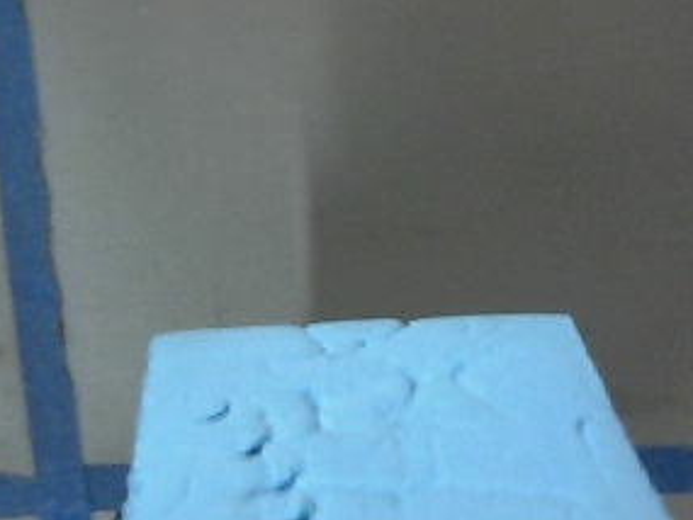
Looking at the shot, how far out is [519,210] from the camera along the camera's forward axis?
7.95 inches

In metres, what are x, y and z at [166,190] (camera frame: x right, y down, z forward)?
(-0.033, -0.012, 0.203)

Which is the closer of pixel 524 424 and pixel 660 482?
pixel 524 424

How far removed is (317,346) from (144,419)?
0.090 ft

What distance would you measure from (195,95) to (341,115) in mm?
26

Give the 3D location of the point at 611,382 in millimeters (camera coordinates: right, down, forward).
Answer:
(48, 22, 210)

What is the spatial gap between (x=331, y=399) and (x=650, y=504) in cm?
4.0

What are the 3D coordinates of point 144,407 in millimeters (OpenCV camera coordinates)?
(-25, 18, 140)

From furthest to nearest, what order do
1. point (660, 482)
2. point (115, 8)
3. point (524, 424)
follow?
point (660, 482) > point (115, 8) > point (524, 424)

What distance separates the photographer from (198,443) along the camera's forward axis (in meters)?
0.13

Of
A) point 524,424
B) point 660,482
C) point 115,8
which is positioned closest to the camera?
point 524,424

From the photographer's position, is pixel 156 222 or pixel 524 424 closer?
pixel 524 424

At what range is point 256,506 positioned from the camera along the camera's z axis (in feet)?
0.40

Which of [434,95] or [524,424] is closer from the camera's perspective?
[524,424]

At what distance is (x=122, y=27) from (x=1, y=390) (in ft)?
0.24

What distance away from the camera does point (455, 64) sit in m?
0.20

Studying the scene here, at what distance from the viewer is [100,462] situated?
219 millimetres

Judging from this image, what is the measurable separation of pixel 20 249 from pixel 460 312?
8.2 centimetres

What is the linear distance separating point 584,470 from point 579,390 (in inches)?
0.66

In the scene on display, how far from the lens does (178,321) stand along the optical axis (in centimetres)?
21.0

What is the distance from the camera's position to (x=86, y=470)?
0.22 m

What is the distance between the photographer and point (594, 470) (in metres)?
0.12

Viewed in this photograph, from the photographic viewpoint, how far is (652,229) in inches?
7.95
